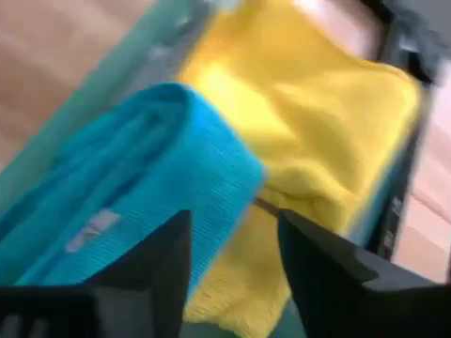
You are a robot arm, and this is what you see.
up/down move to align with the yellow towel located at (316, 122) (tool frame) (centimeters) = up by 1.4
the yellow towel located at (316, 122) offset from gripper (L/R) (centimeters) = right by 6.2
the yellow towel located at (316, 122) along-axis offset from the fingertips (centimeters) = 10.9
